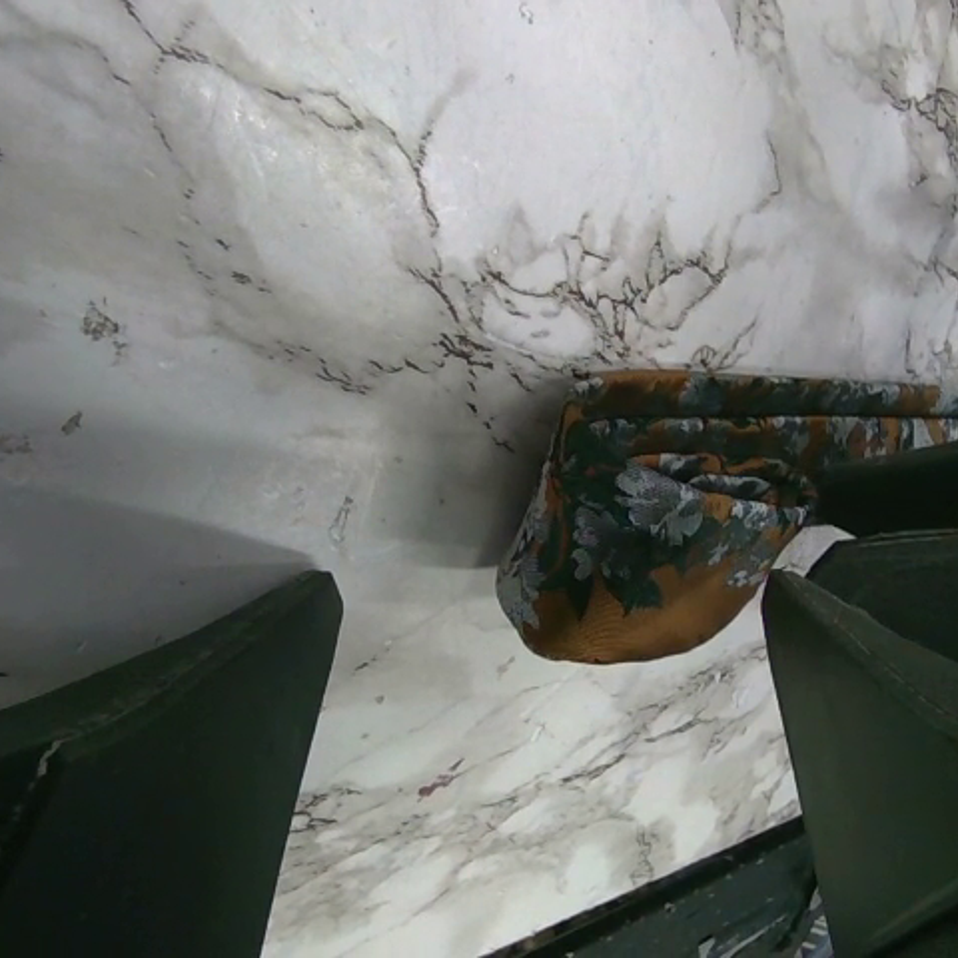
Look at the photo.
need to line the fingers up with the fabric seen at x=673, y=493, which way, left or right? Tell me briefly.

The fabric? right.

how far forward must the claw go to be level with the fabric
Tell me briefly.

About 1.3 centimeters along the axis.

